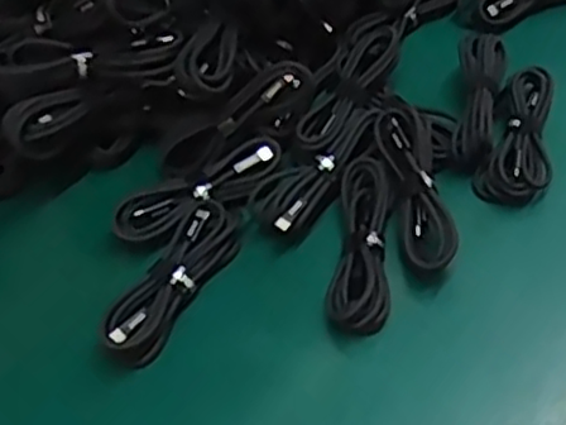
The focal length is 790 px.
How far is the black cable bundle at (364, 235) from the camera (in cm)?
46.8
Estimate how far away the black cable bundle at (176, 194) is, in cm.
49.1
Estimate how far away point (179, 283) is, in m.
0.449
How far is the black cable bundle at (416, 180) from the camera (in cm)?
48.1
